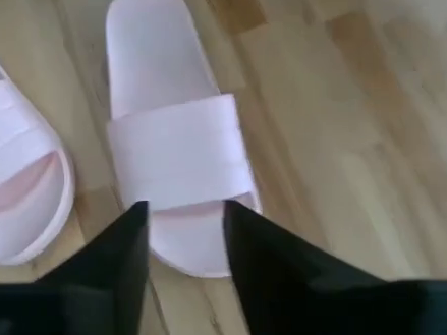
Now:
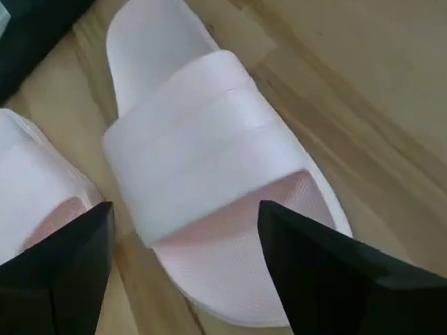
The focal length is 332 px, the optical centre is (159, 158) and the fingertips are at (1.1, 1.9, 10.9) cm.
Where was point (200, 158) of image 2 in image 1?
[195, 169]
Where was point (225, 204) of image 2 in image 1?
[202, 201]
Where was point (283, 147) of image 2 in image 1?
[245, 177]
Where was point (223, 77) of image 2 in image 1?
[225, 119]
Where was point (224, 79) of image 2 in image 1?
[225, 120]
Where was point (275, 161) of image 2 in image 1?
[239, 185]
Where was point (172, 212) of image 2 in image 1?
[166, 197]
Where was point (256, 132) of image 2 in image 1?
[234, 164]
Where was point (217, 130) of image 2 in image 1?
[211, 155]
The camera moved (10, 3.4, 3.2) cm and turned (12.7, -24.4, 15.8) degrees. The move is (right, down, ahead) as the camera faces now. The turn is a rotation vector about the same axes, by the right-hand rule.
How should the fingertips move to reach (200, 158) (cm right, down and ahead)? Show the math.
Same point in image 1: (195, 169)
Lens distortion: small
Without the rotation = (195, 169) rotated by (-12.7, 24.4, -15.8) degrees = (371, 218)
Parallax in x = 371 - 200 = 171 px
Pixels from centre = 371 - 159 = 212 px
Depth = (focal length * move right - pixels from centre * move ahead) / parallax = (332 * 10 - 212 * 3.2) / 171 = (3320 - 678.4) / 171 = 2641.6 / 171 = 15.4 cm
Right of the camera = (x - centre x) * depth / focal length = (200 - 159) * 15.4 / 332 = 1.9 cm
Down from the camera = (y - centre y) * depth / focal length = (158 - 158) * 15.4 / 332 = 0.0 cm
Offset = (right, down, depth) - fingertips = (1.9, 0.0, 15.4) - (1.1, 1.9, 10.9) = (0.8, -1.9, 4.5) cm
Between the fingers? no
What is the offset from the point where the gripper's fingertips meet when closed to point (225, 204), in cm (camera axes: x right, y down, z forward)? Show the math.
Same point in image 1: (202, 201)
Lens distortion: small
Without the rotation = (202, 201) rotated by (-12.7, 24.4, -15.8) degrees = (396, 255)
Parallax in x = 396 - 225 = 171 px
Pixels from centre = 396 - 159 = 237 px
Depth = (focal length * move right - pixels from centre * move ahead) / parallax = (332 * 10 - 237 * 3.2) / 171 = (3320 - 758.4) / 171 = 2561.6 / 171 = 15.0 cm
Right of the camera = (x - centre x) * depth / focal length = (225 - 159) * 15.0 / 332 = 3.0 cm
Down from the camera = (y - centre y) * depth / focal length = (204 - 158) * 15.0 / 332 = 2.1 cm
Offset = (right, down, depth) - fingertips = (3.0, 2.1, 15.0) - (1.1, 1.9, 10.9) = (1.9, 0.2, 4.1) cm
Between the fingers? no
